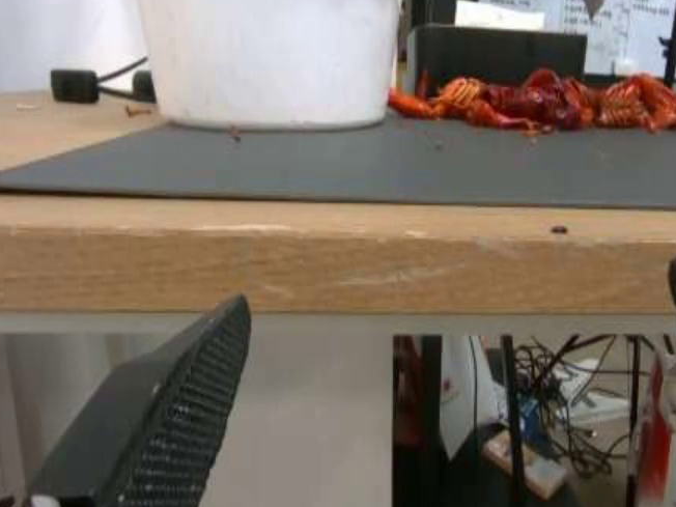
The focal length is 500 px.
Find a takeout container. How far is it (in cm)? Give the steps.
Pixel: (268, 38)
Opposite edges: (143, 23), (392, 63)
Span in pixels = √((392 − 143)² + (63 − 23)²) = 252 px
Actual span ≈ 18.4 cm
Distance = focal length × actual span / span in pixels = 500 × 18.4 / 252 = 36.5 cm
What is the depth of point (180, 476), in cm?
8.7
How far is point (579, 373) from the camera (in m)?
1.689
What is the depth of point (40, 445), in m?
0.854
